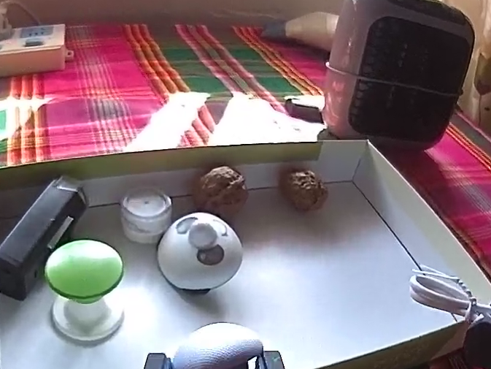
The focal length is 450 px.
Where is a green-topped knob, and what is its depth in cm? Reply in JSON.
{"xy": [84, 270], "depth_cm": 17.8}
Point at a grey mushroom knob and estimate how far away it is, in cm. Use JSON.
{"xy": [214, 356], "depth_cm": 11.3}
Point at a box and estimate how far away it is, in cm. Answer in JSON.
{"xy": [323, 280], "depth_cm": 23.6}
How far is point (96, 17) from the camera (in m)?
0.499
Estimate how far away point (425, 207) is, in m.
0.241
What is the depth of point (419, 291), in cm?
15.6
